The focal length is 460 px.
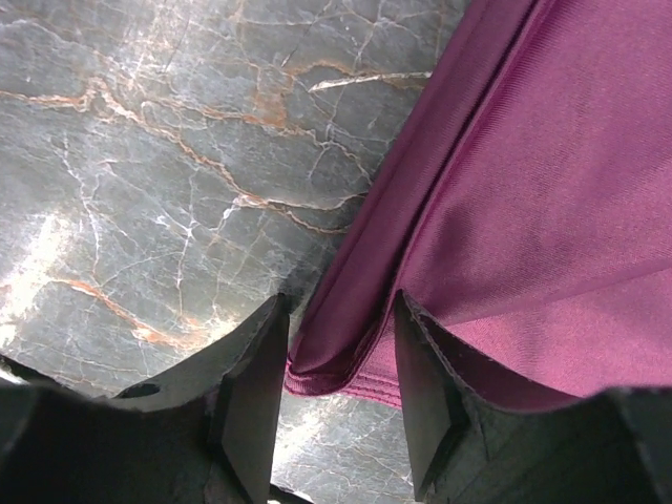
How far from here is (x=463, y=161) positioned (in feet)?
0.410

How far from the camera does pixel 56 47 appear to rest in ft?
0.382

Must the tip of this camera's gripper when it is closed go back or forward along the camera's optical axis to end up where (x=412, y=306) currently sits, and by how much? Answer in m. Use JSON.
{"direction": "back", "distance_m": 0.020}

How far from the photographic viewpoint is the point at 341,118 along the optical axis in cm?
12.4

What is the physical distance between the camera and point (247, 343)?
100 millimetres

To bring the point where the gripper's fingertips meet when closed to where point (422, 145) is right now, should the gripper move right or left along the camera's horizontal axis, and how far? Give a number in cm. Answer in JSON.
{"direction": "right", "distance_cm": 2.2}

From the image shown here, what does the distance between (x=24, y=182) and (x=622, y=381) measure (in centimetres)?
21.2

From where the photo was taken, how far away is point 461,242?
137 millimetres

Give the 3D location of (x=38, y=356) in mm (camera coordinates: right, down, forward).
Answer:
(-110, 39, 169)

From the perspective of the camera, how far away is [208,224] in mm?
140

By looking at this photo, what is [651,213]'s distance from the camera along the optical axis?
12.9cm

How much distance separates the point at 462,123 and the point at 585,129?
3.4cm

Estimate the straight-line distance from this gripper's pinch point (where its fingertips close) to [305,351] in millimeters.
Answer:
20

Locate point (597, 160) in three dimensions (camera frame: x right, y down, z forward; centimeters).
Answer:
(7.3, -2.6, 12.4)

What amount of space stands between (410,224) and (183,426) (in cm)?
9.4

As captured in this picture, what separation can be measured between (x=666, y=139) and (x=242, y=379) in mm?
127

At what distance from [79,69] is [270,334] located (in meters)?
0.085

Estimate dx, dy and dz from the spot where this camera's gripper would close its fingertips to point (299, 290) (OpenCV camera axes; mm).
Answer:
(-14, -5, 2)

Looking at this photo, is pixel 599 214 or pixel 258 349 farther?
pixel 599 214

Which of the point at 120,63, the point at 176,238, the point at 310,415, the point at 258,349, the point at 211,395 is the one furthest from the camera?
the point at 310,415

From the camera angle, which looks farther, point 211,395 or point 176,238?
point 176,238

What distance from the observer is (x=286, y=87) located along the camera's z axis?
4.73 inches

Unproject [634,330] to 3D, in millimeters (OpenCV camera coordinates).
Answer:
(103, 27, 154)

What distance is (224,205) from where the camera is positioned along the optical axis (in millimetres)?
137

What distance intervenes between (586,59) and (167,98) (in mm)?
109

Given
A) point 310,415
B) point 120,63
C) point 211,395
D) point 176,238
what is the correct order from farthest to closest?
point 310,415 → point 176,238 → point 120,63 → point 211,395
